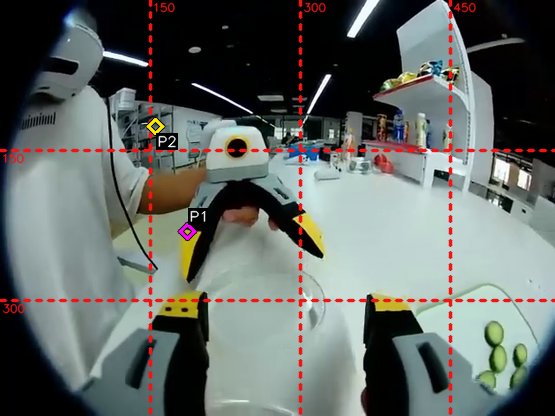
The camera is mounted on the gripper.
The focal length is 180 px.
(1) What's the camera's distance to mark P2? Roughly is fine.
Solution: It's roughly 342 cm from the lens.
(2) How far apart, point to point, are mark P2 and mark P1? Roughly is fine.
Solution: They're about 513 cm apart.
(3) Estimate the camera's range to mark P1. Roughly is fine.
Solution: Somewhere near 15 cm.
